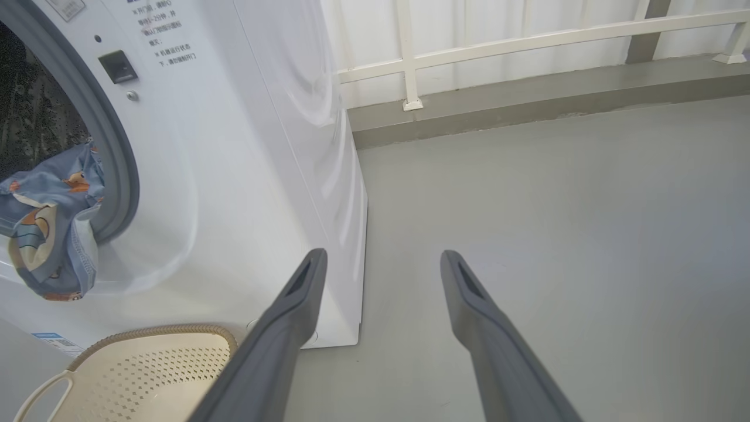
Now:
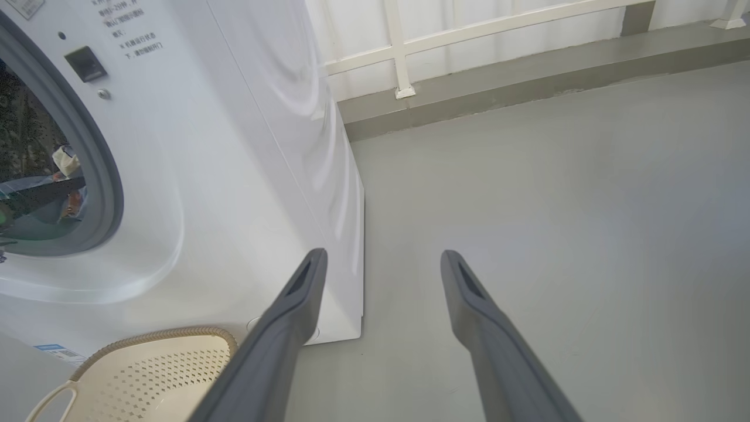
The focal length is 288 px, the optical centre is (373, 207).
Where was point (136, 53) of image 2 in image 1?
[170, 61]
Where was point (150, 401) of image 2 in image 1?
[143, 395]
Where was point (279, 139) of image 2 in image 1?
[294, 148]
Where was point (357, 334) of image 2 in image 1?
[355, 341]
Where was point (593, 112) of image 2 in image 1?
[596, 136]
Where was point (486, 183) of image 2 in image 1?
[488, 200]
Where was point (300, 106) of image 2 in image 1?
[315, 116]
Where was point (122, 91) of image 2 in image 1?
[150, 94]
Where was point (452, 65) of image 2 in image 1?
[459, 81]
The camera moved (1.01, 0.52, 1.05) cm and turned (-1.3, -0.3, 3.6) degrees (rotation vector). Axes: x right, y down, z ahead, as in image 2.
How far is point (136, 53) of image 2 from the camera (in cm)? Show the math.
Same point in image 1: (170, 61)
Lens distortion: too large to triangulate
Depth ≈ 18.2 cm
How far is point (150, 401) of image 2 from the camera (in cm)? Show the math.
Same point in image 1: (143, 395)
Lens distortion: too large to triangulate
Depth ≈ 44.7 cm
